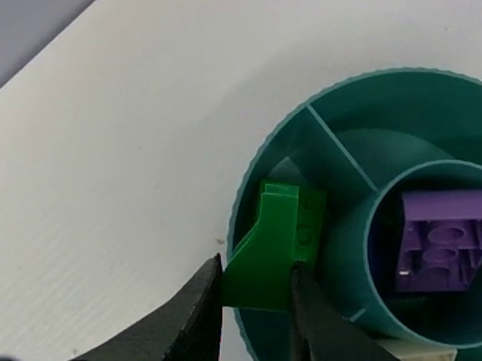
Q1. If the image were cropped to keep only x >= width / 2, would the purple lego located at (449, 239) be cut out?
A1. No

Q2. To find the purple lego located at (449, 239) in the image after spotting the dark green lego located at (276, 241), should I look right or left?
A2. Right

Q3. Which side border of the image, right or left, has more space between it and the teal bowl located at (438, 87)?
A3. Left

